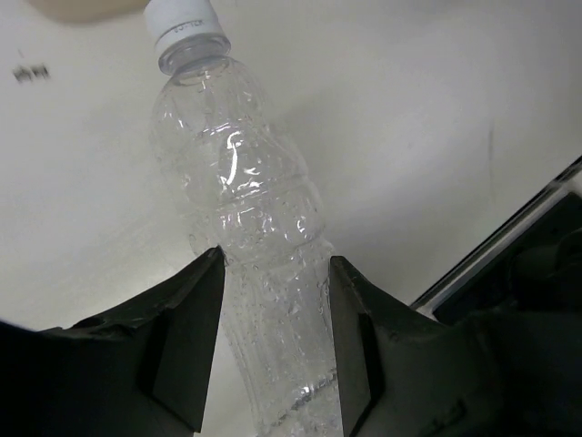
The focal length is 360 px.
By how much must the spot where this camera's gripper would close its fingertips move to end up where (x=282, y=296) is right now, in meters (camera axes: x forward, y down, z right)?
(0.035, 0.022, 0.002)

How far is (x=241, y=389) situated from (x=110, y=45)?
0.339 m

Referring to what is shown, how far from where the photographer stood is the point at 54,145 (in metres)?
0.319

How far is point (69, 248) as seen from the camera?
308mm

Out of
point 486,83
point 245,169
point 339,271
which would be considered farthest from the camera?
point 486,83

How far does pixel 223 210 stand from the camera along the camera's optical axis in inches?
7.18

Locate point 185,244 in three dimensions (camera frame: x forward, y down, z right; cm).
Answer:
(31.9, 2.0, -9.5)

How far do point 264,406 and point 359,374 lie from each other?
0.430 feet

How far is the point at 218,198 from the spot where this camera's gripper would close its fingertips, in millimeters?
53

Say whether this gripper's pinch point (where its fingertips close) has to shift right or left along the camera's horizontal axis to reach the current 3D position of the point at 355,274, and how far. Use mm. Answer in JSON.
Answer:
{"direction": "right", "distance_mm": 27}

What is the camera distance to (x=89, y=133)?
0.324m

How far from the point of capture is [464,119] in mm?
364

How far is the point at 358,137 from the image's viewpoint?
1.147 ft

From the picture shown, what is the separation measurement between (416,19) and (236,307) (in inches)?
14.13

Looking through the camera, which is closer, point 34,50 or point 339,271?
point 339,271

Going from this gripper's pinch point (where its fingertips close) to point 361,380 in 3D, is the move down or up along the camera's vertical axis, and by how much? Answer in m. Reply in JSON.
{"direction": "down", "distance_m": 0.019}

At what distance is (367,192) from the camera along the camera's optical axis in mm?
342

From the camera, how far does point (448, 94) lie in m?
0.367

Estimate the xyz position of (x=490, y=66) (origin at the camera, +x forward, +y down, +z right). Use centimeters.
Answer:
(37.7, -16.5, 21.3)

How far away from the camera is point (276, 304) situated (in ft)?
0.605

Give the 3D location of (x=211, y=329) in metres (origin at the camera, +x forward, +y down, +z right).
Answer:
(0.126, 0.038, -0.028)

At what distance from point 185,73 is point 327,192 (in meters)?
0.185

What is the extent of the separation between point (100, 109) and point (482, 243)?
0.385 m

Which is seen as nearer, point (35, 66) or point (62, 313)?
point (62, 313)

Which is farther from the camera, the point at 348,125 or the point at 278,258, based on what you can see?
the point at 348,125

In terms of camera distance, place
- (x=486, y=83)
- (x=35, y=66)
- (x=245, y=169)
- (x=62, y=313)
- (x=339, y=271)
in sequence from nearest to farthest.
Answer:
(x=339, y=271)
(x=245, y=169)
(x=62, y=313)
(x=35, y=66)
(x=486, y=83)

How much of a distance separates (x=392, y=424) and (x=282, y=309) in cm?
12.1
